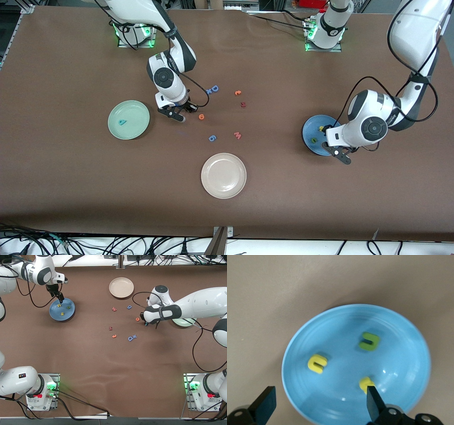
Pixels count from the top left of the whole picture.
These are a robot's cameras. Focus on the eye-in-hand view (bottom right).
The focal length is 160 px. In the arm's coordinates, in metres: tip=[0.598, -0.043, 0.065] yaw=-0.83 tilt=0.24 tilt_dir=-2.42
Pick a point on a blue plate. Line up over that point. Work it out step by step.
Blue plate: pixel (394, 353)
Where the gripper would land: (324, 363)
Error right in the picture ≈ 0.098 m
Error up in the picture ≈ 0.009 m
Picture right, in the arm's axes = (cos(yaw), sin(yaw)) = (cos(-0.83), sin(-0.83)) = (0.675, -0.738)
Picture up, in the arm's axes = (-sin(yaw), cos(yaw)) = (0.738, 0.675)
Move = error right × picture right + error up × picture up = 0.098 × (0.675, -0.738) + 0.009 × (0.738, 0.675) = (0.073, -0.066) m
New position = tip + move = (0.598, -0.043) + (0.073, -0.066) = (0.671, -0.109) m
Distance to move = √(0.073² + (-0.066)²) = 0.098 m
Already lined up (within 0.02 m)? 0.098 ≥ 0.02, so no
